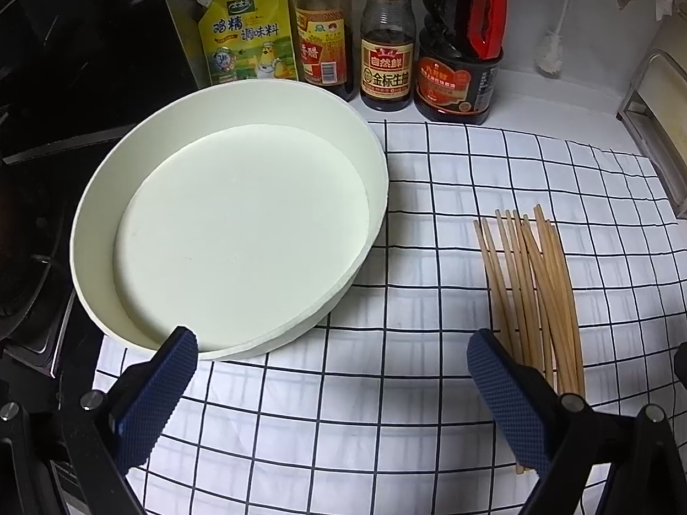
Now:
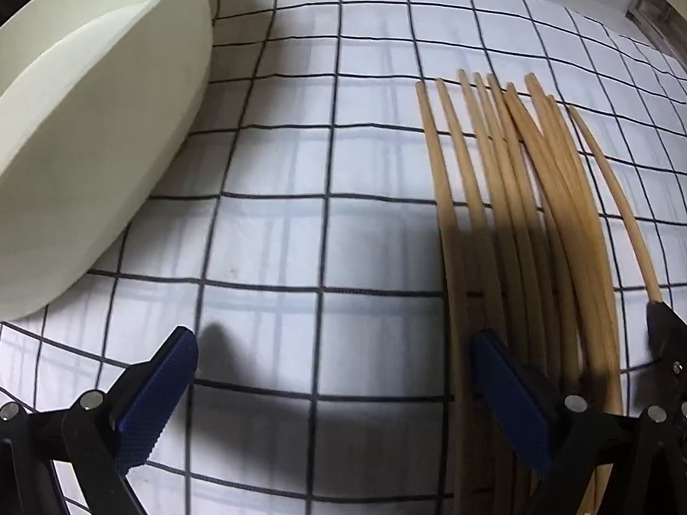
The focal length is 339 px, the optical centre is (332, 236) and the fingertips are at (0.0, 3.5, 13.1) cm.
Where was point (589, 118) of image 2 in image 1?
[570, 229]
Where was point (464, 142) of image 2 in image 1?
[496, 255]
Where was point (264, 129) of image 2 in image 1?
[401, 248]
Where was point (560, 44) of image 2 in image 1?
[559, 176]
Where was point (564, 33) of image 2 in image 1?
[562, 166]
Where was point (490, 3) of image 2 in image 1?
[517, 150]
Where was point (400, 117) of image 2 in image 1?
[469, 242]
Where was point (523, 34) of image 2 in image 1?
[536, 174]
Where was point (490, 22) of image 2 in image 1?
[516, 167]
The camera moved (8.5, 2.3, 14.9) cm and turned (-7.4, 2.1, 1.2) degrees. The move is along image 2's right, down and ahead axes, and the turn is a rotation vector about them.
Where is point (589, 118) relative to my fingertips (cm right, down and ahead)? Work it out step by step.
Match in image 1: (570, 229)
Lens distortion: too large to triangulate
Estimated depth ≈ 15.6 cm
Right of the camera ≈ 15.9 cm
Down from the camera ≈ -7.4 cm
Offset = (right, down, depth) - fingertips = (15.9, -7.4, 15.6) - (0.0, 3.5, 13.1) = (15.9, -10.9, 2.5) cm
Between the fingers? no
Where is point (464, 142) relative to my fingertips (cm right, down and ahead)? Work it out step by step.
Match in image 1: (496, 255)
Lens distortion: too large to triangulate
Estimated depth ≈ 14.7 cm
Right of the camera ≈ 6.2 cm
Down from the camera ≈ -4.4 cm
Offset = (right, down, depth) - fingertips = (6.2, -4.4, 14.7) - (0.0, 3.5, 13.1) = (6.2, -7.9, 1.6) cm
Between the fingers? no
